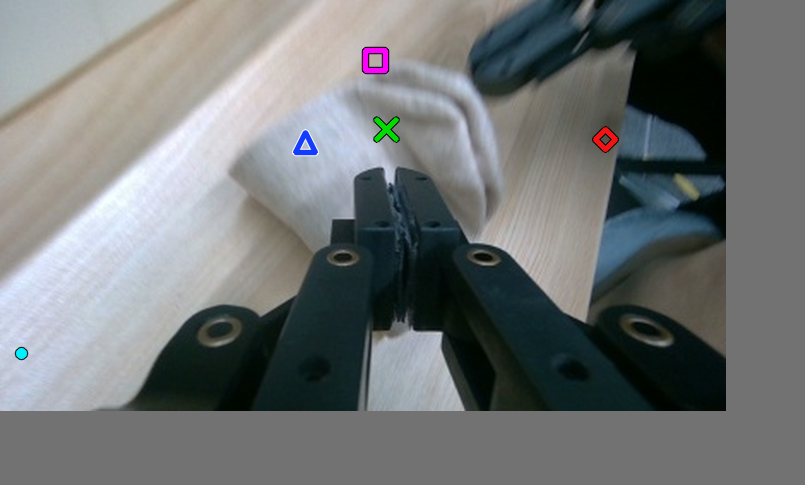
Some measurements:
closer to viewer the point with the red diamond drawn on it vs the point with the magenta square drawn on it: the point with the magenta square drawn on it
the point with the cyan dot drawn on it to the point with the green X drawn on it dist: 127 millimetres
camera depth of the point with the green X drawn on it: 114 millimetres
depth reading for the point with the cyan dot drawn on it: 108 millimetres
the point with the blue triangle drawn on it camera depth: 112 millimetres
